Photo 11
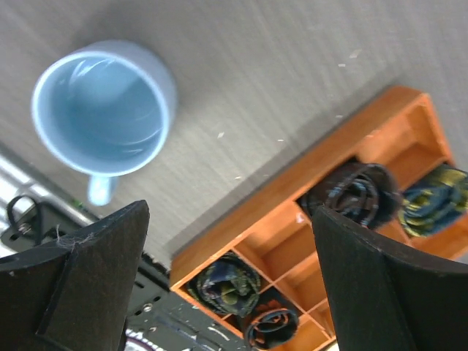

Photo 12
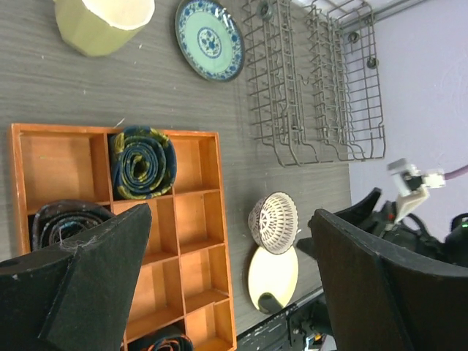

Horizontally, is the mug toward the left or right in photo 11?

Left

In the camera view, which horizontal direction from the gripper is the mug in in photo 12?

Left

